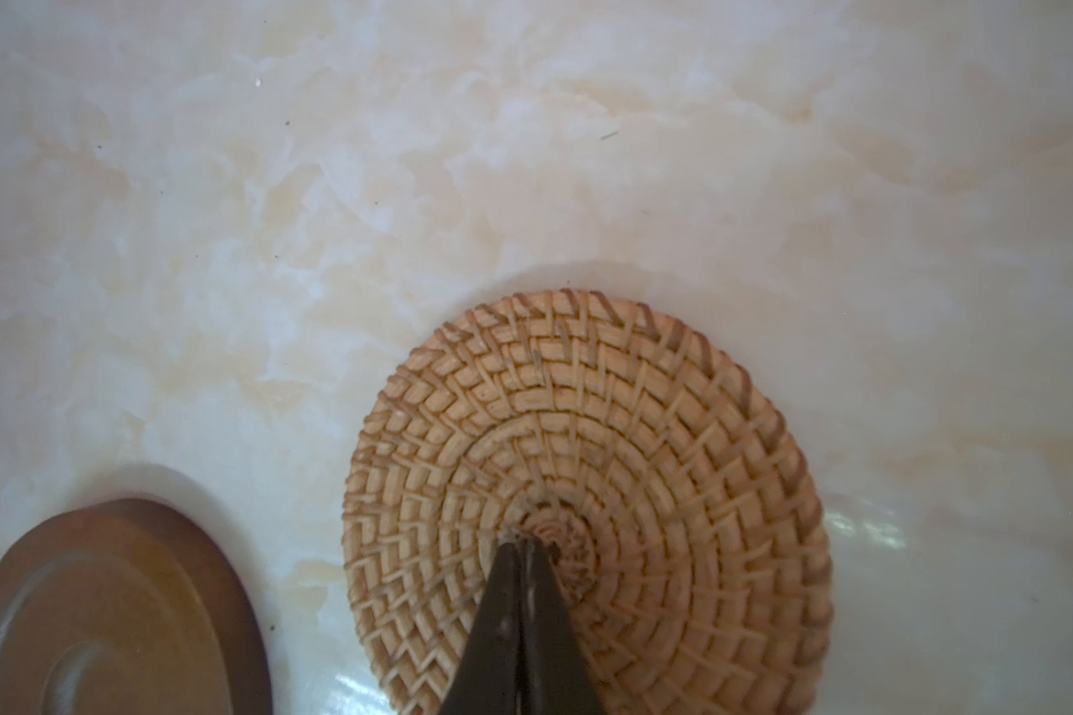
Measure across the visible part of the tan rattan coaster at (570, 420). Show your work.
True span ≈ 10.5 cm
Edges: (345, 504), (821, 508)
Span in the image = √((821 - 345)² + (508 - 504)²) = 476 px
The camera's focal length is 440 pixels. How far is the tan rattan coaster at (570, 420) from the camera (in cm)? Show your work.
Distance from the camera = focal length · true span / span in the image = 440 · 10.5 / 476 = 9.7 cm
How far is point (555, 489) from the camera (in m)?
0.096
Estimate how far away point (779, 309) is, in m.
0.096
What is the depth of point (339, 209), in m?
0.128
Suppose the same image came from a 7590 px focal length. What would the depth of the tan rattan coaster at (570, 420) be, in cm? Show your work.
Distance from the camera = focal length · true span / span in the image = 7590 · 10.5 / 476 = 167.4 cm
